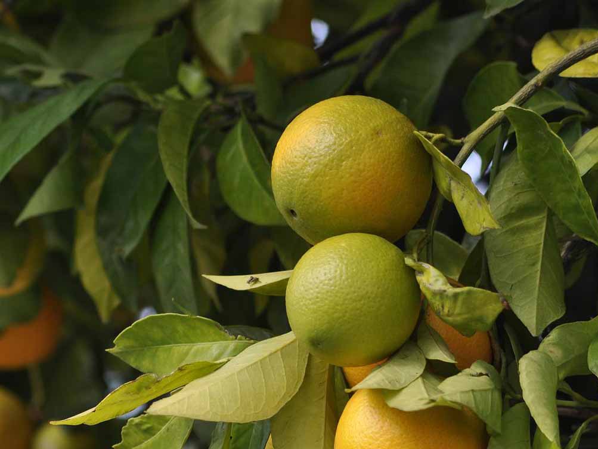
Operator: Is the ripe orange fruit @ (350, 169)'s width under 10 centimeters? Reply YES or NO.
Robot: YES
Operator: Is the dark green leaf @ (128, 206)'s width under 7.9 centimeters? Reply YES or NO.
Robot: YES
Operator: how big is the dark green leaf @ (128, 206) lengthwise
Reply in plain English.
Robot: Roughly 10.5 centimeters.
